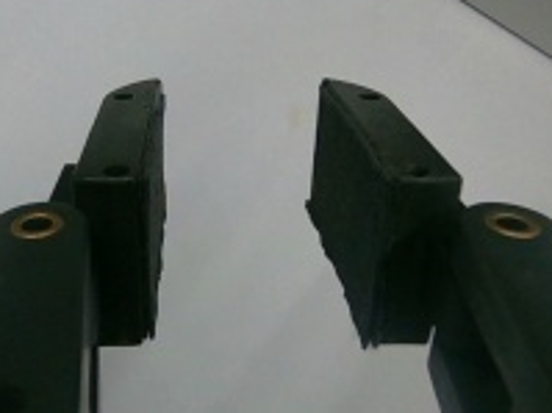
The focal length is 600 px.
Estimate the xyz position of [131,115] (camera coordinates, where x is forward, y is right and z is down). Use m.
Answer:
(0.098, -0.024, -0.015)

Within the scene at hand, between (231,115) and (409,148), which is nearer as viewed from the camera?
(409,148)

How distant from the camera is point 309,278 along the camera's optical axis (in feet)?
0.608

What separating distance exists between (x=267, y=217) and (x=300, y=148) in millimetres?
28

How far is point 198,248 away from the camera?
182mm

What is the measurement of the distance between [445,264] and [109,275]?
46 millimetres

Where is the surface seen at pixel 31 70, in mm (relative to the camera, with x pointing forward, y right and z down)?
(194, -83, -46)

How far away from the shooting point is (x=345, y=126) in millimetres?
98

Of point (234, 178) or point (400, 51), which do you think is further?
point (400, 51)

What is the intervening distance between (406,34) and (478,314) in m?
0.181

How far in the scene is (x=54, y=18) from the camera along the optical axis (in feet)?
0.672

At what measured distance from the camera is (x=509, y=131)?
22.3cm

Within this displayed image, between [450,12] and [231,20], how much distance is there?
89 millimetres

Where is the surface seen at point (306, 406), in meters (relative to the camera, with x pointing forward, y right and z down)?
(0.170, 0.008, 0.054)

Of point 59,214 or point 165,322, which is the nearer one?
point 59,214

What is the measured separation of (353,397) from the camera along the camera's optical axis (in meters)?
0.174

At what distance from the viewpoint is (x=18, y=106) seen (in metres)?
0.188

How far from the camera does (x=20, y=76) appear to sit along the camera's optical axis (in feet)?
0.633

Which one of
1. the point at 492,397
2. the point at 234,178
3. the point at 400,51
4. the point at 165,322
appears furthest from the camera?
the point at 400,51

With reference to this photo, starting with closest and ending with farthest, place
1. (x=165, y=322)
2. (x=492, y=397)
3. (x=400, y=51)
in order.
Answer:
(x=492, y=397) < (x=165, y=322) < (x=400, y=51)

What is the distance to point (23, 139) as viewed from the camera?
184 mm

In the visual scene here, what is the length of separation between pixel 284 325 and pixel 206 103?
0.078 m

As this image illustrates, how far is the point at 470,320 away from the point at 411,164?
0.022 metres
